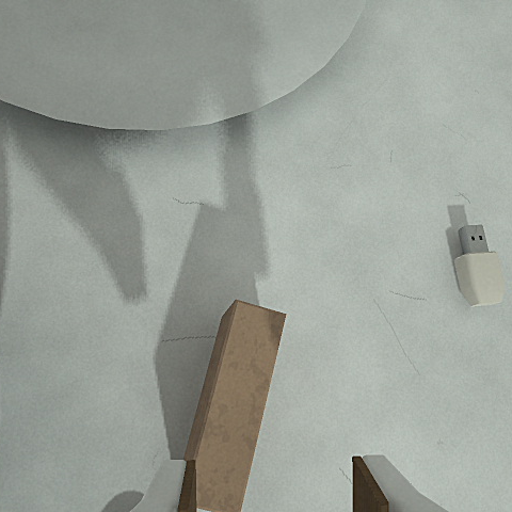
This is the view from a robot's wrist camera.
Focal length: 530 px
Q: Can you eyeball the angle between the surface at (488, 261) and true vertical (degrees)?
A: 90 degrees
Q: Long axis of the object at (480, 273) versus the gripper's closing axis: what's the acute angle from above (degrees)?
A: 85 degrees
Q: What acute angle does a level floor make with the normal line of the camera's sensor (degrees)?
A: 70 degrees
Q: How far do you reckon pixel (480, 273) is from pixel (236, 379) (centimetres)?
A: 11.2 cm
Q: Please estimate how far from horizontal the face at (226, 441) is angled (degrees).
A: 0 degrees
